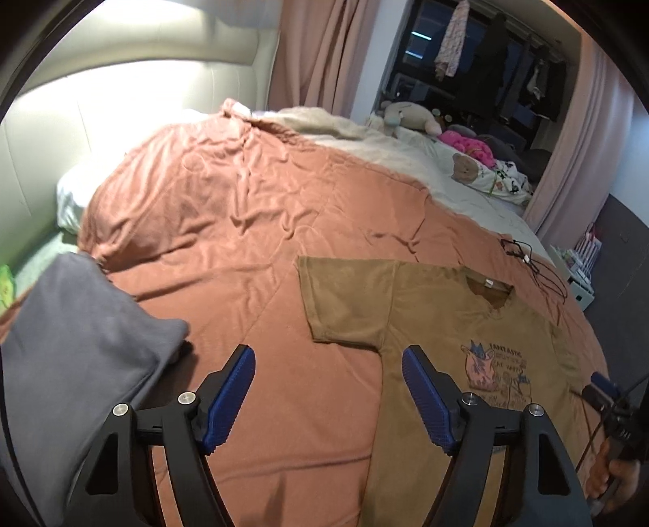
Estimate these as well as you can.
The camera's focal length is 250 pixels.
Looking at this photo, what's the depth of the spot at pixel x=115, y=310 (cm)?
20.7 centimetres.

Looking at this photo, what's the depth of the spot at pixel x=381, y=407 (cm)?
28.0 centimetres.

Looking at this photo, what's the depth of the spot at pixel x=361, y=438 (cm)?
24.8 centimetres.

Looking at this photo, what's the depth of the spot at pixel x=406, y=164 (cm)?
82.5 centimetres.

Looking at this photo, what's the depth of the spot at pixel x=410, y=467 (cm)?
22.3 centimetres.

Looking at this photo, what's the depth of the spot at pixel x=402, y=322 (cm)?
40.0 centimetres.

